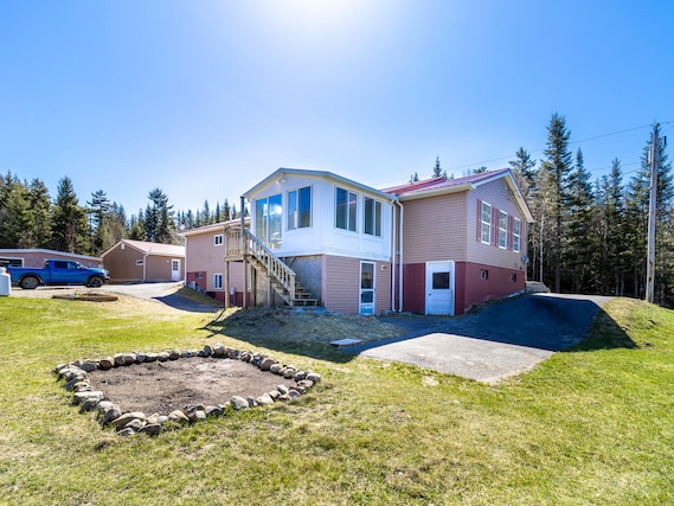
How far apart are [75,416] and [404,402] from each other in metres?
3.63

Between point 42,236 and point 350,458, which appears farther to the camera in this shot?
point 42,236

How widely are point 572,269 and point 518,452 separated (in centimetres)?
3187

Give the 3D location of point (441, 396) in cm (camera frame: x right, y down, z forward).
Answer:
(137, 189, 471)

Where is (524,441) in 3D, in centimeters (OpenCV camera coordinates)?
(181, 182, 347)

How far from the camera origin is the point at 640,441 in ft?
11.8

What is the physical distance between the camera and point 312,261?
12.4 meters

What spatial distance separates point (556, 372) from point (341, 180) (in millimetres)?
8458

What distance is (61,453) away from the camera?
2.93 metres

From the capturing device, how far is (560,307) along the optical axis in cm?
1169

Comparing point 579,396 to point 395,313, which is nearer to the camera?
point 579,396

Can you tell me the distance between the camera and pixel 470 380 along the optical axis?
17.9 feet

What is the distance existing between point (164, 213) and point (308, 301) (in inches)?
2001

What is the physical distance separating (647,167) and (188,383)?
3958cm

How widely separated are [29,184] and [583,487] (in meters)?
62.0

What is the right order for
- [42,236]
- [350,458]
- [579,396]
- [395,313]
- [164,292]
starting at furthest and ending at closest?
[42,236] > [164,292] > [395,313] > [579,396] > [350,458]

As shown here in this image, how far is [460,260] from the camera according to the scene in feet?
45.4

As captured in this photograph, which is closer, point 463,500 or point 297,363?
point 463,500

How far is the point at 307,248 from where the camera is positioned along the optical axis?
1237 cm

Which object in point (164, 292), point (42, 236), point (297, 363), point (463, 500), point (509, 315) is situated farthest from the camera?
point (42, 236)

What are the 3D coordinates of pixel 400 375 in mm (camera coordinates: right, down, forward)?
(1019, 1956, 5707)

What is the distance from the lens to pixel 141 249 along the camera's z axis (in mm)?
28153

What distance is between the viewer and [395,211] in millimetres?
15075
